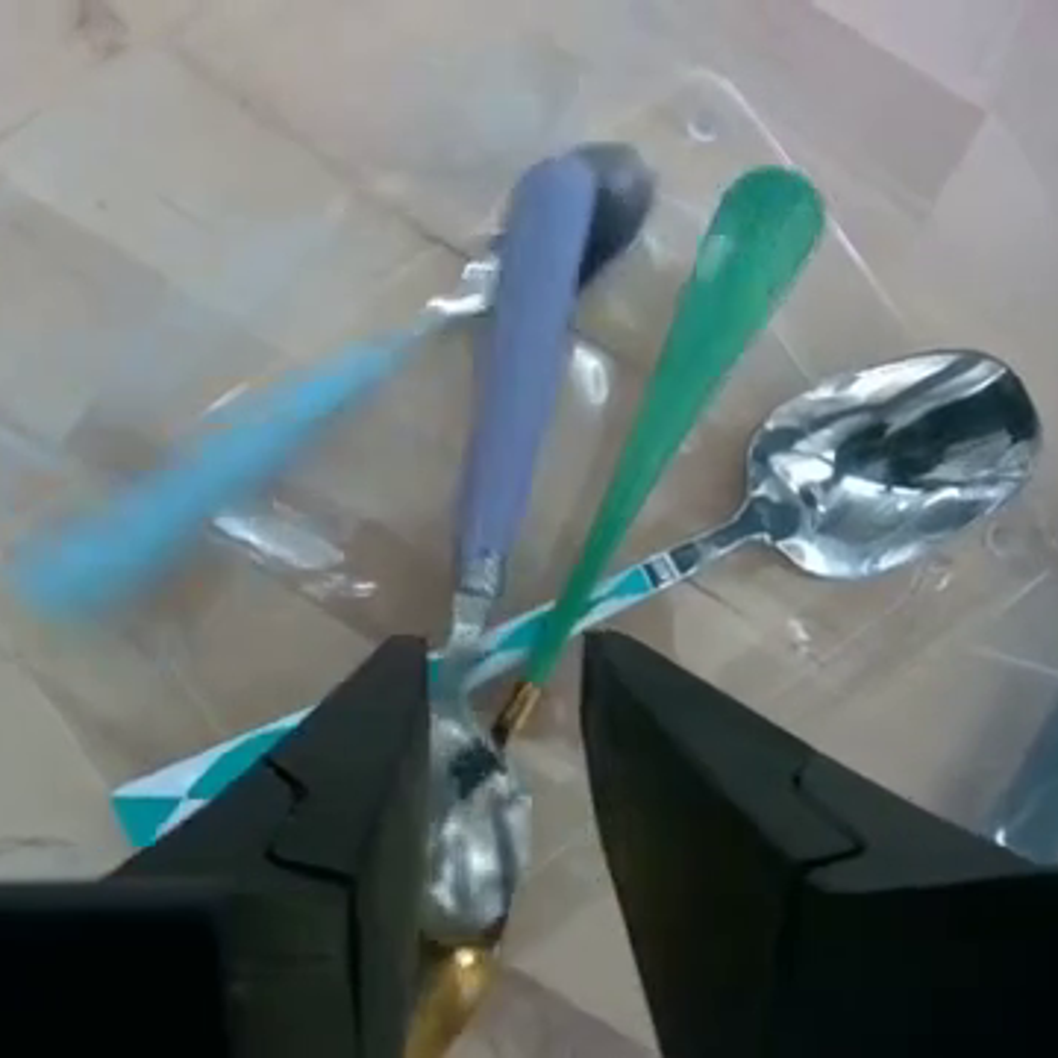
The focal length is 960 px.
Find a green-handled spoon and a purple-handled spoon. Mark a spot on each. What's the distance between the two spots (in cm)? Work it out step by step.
Green-handled spoon: pixel (692, 351), depth ≈ 22.2 cm
Purple-handled spoon: pixel (524, 351), depth ≈ 21.6 cm
Difference in the image plane ≈ 3.9 cm
Depth difference = 22.2 - 21.6 = 0.6 cm
Straight-line distance = √(difference in the image plane² + depth difference²) = √(3.9² + 0.6²) = 3.9 cm
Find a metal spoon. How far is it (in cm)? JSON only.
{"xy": [894, 456], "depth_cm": 21.5}
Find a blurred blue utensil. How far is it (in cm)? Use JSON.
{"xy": [218, 468], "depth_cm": 22.3}
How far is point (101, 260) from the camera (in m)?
0.23
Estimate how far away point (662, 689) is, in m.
0.09
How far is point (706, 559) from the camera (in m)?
0.21
